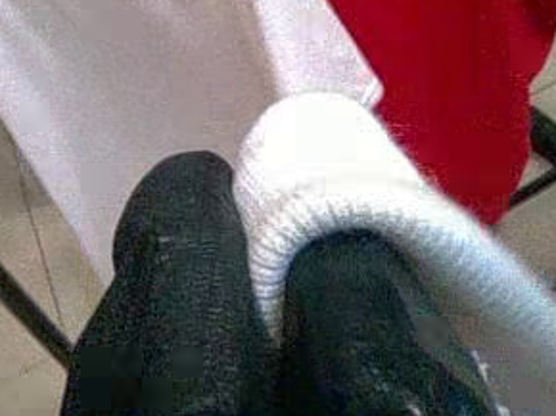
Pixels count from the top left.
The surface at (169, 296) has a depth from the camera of 6.5cm.
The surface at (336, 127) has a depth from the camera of 8.4cm.
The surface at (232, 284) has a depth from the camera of 6.7cm.
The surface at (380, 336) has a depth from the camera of 6.4cm.
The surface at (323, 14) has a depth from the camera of 45.8cm.
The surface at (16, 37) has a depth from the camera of 55.1cm.
